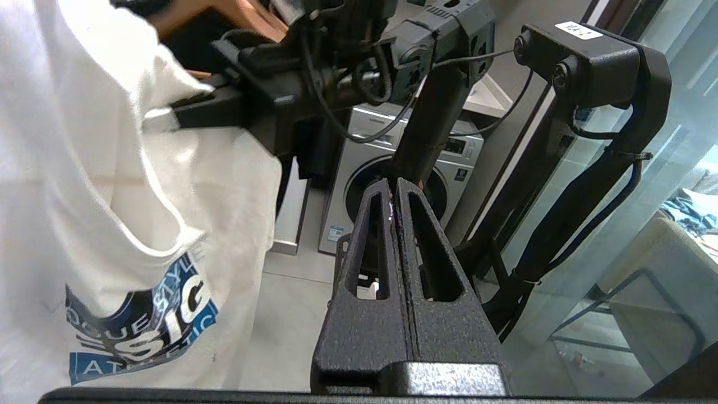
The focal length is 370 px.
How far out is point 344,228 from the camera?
1650 mm

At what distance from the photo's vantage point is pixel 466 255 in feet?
1.176

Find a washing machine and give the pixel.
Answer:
(370,163)
